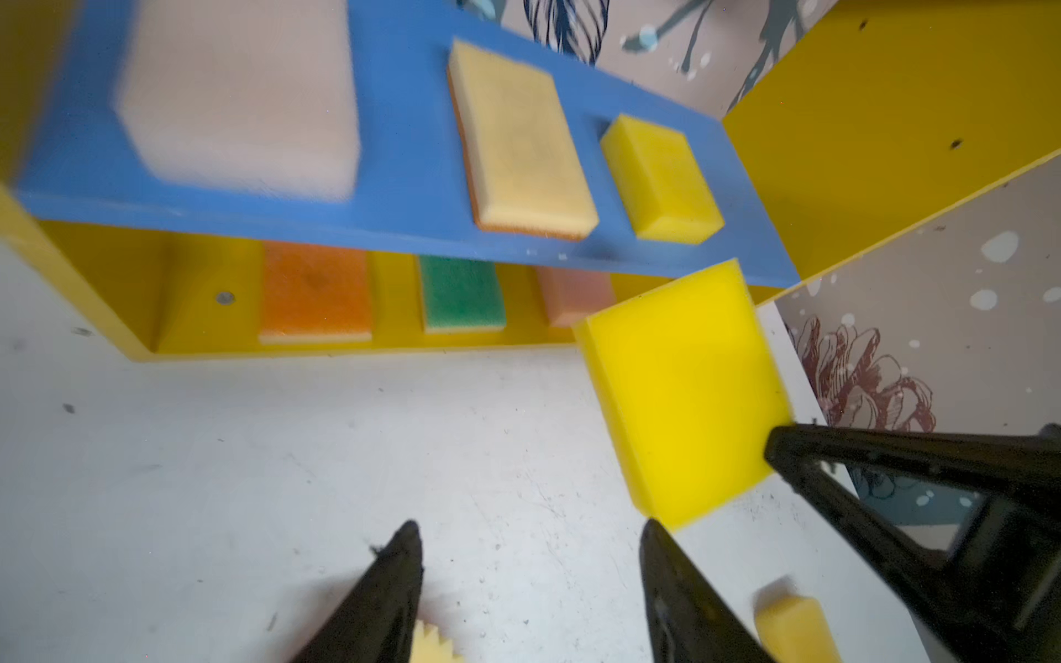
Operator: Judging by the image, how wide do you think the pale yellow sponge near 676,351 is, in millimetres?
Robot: 74 mm
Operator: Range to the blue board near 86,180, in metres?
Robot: 0.13 m
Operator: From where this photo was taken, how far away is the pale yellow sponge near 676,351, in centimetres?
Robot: 15 cm
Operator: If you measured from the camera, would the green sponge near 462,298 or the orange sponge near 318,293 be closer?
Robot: the orange sponge
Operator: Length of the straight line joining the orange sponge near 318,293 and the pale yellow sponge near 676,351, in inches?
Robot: 9 in
